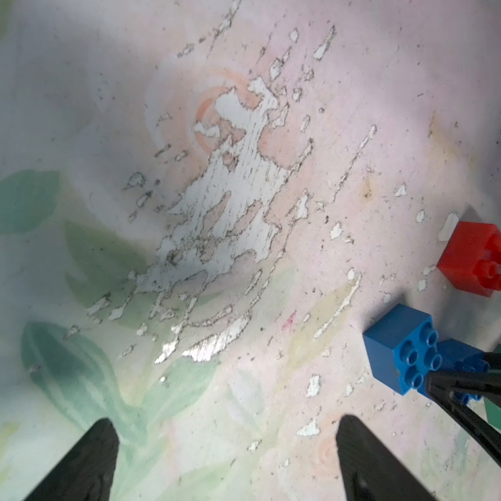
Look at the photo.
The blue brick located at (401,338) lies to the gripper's right.
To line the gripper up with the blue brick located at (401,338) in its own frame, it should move 9.1 cm to the right and 2.3 cm down.
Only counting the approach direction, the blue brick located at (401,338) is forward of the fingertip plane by 5.9 cm.
